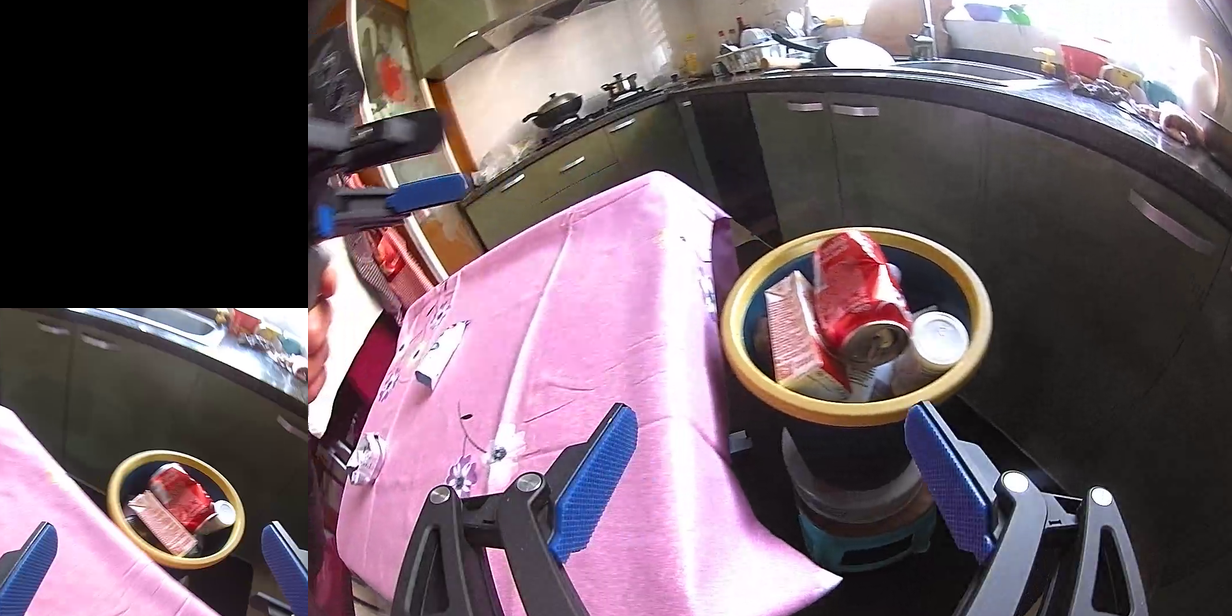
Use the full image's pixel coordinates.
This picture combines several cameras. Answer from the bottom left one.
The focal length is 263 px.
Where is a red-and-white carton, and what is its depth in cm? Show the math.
Location: (161, 526)
Edges: (153, 535), (173, 516)
Size in the image = sqrt((173 - 153)^2 + (535 - 516)^2) = 28 px
Physical size ≈ 4.0 cm
Depth = focal length * physical size / size in the image = 263 * 4.0 / 28 = 37.6 cm
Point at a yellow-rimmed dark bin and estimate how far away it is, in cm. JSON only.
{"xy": [118, 516], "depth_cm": 36.7}
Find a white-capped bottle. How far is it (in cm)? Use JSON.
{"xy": [223, 511], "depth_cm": 43.0}
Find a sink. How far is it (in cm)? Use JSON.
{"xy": [169, 316], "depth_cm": 98.0}
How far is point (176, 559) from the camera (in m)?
0.34
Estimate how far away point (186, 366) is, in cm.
67.5
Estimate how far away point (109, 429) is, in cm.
90.0
